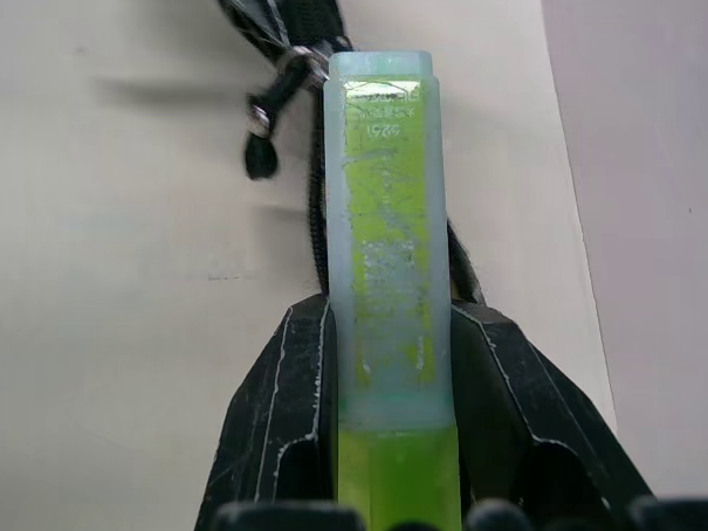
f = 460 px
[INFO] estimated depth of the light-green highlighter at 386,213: 92mm
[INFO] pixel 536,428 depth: 60mm
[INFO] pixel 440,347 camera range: 89mm
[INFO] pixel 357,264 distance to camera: 91mm
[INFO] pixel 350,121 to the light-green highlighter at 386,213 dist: 21mm
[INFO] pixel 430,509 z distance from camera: 86mm
